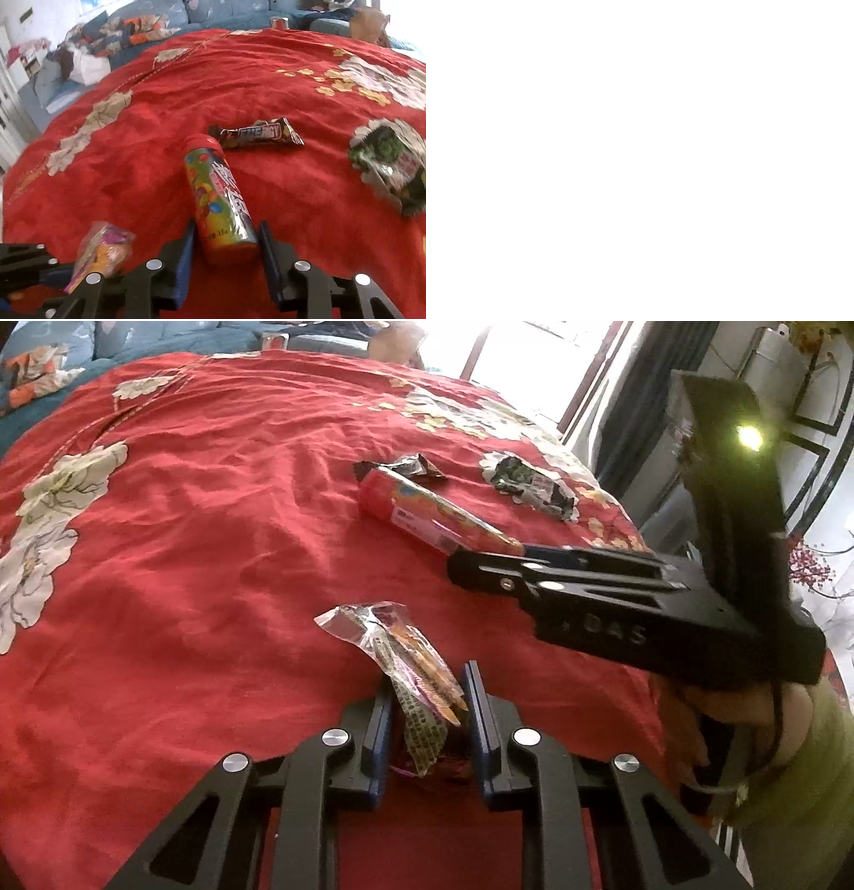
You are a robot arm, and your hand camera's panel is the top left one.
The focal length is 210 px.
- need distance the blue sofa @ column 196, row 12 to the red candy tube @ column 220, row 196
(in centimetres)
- 241.0 centimetres
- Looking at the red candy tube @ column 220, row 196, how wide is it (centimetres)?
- 2.8 centimetres
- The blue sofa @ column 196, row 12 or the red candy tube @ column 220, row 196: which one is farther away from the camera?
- the blue sofa
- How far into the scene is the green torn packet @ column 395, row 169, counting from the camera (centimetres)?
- 11.5 centimetres
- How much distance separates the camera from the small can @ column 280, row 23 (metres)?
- 0.551 metres
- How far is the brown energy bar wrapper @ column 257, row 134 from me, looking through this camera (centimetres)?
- 16.4 centimetres
